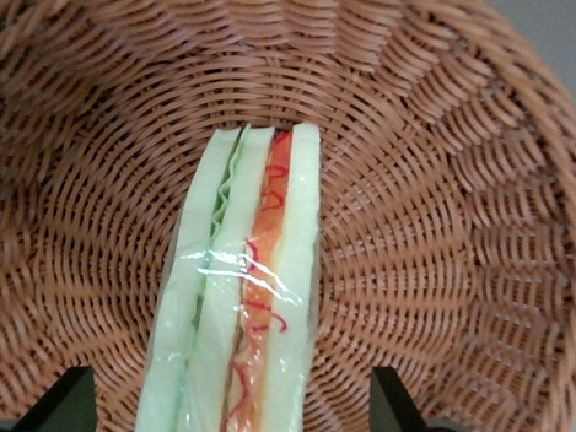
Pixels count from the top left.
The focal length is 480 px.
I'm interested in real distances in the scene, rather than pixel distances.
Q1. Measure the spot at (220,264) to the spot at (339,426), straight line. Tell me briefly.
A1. 0.135 meters or so.

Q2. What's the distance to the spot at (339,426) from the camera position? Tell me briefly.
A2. The spot at (339,426) sits about 0.249 meters away.

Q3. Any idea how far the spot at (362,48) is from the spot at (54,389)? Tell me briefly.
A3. Somewhere around 0.162 meters.

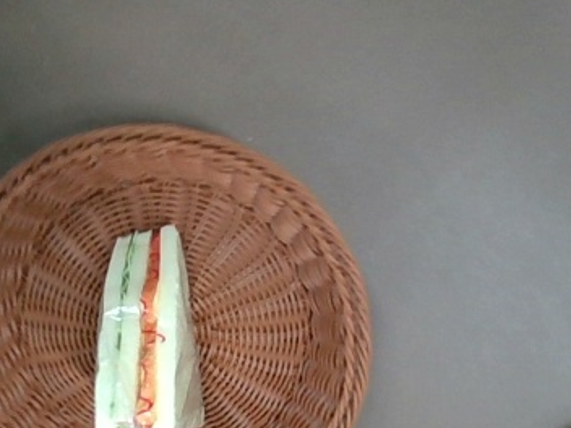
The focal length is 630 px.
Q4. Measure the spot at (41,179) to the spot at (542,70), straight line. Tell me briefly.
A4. 0.345 meters or so.

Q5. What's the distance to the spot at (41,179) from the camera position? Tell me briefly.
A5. The spot at (41,179) sits about 0.404 meters away.

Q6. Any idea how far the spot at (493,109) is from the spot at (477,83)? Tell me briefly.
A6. Somewhere around 0.021 meters.

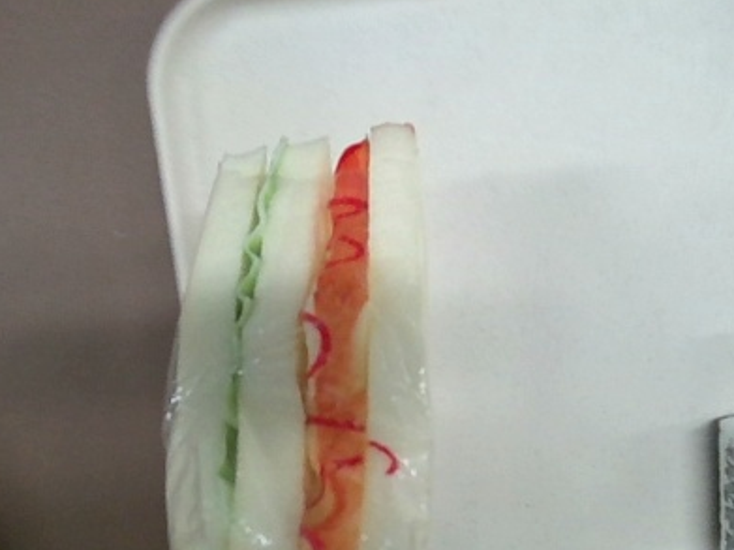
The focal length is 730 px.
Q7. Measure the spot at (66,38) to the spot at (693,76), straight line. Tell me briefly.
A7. 0.213 meters or so.

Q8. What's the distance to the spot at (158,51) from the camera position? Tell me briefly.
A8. The spot at (158,51) sits about 0.253 meters away.

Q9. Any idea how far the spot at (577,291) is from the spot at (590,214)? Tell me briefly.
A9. Somewhere around 0.027 meters.

